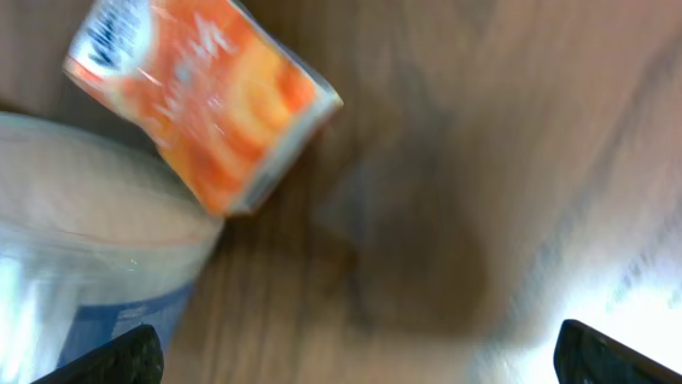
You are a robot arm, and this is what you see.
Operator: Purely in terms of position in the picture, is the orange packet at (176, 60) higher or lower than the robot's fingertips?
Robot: Higher.
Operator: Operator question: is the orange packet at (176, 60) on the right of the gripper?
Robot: No.
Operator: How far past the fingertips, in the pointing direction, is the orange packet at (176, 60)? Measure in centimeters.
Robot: Around 4.9 centimeters.
